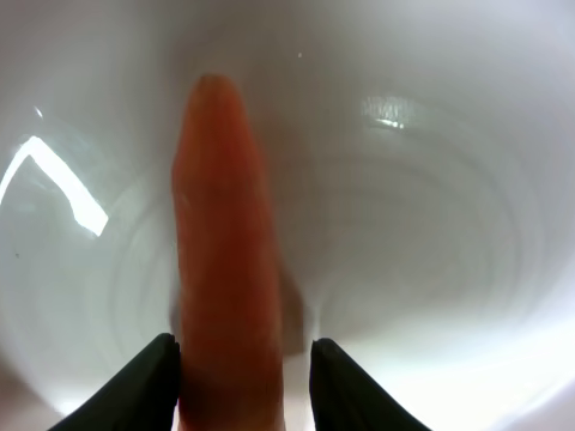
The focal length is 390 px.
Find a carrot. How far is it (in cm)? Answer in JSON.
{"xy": [230, 396], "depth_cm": 8.4}
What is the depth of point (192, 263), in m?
0.079
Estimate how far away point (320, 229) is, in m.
0.089
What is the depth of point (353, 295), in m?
0.097
